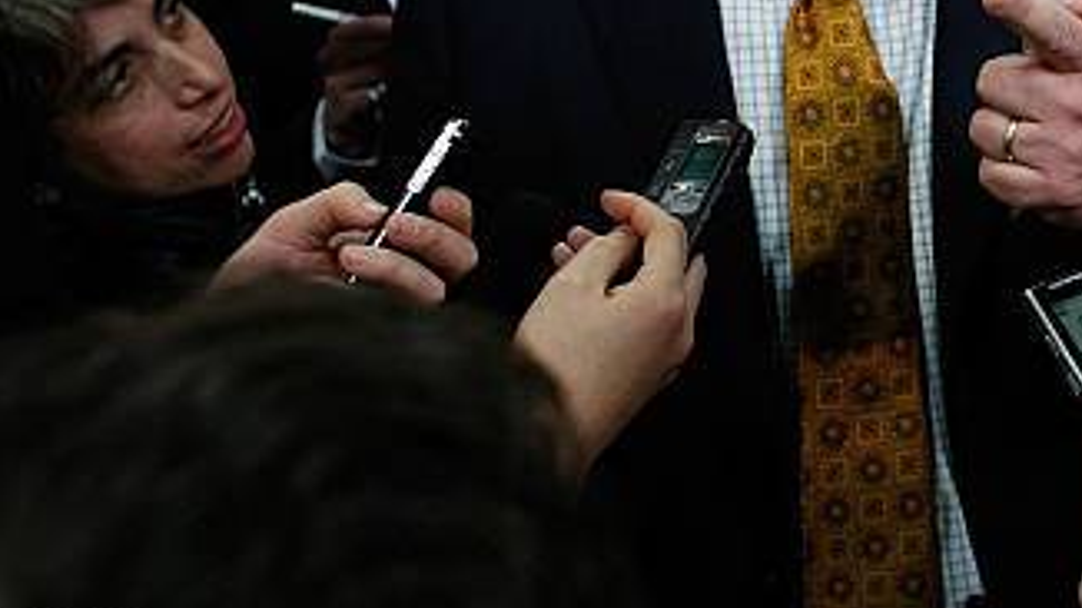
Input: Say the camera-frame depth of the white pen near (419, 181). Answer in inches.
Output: 62.7 inches
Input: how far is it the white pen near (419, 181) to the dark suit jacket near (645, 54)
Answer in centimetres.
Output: 19.1 centimetres
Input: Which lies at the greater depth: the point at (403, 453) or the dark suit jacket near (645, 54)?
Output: the dark suit jacket near (645, 54)
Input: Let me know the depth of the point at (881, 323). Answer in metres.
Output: 1.710 metres
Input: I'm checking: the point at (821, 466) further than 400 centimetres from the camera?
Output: no
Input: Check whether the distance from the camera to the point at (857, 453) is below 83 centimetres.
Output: no
